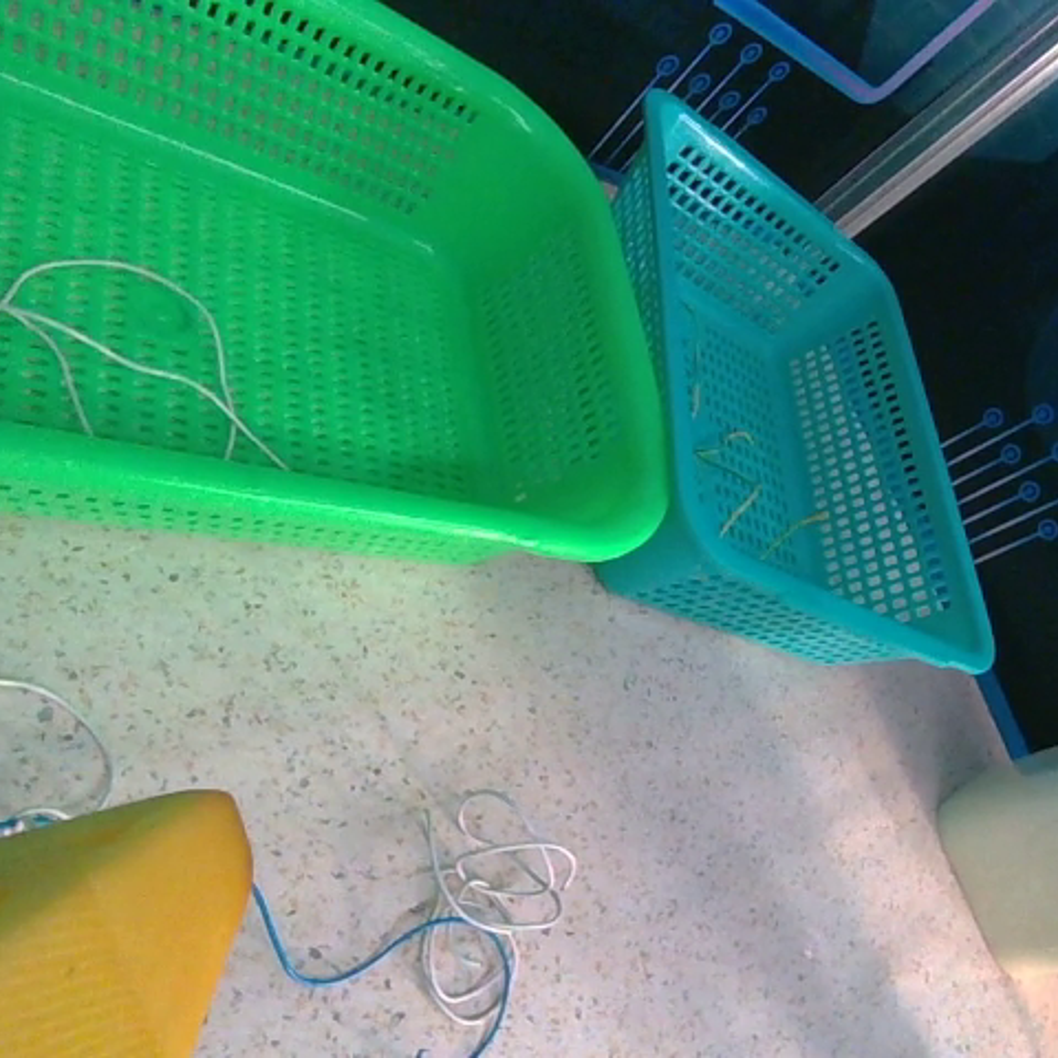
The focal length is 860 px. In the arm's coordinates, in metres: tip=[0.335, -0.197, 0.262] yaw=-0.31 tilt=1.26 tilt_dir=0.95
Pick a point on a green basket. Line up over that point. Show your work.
Green basket: at (395, 241)
Spot straight below the gripper: (69, 1044)
Gap right in the picture ≈ 0.008 m
Gap up in the picture ≈ 0.374 m
Picture right, in the arm's axes = (cos(yaw), sin(yaw)) = (cos(-0.31), sin(-0.31)) = (0.952, -0.305)
Picture up, in the arm's axes = (-sin(yaw), cos(yaw)) = (0.305, 0.952)
Move = gap right × picture right + gap up × picture up = 0.008 × (0.952, -0.305) + 0.374 × (0.305, 0.952) = (0.122, 0.354) m
Target = tip + move = (0.335, -0.197) + (0.122, 0.354) = (0.457, 0.157) m
Length of the move = √(0.122² + 0.354²) = 0.374 m
Lined up to begin with (within 0.02 m)? 0.374 ≥ 0.02, so no
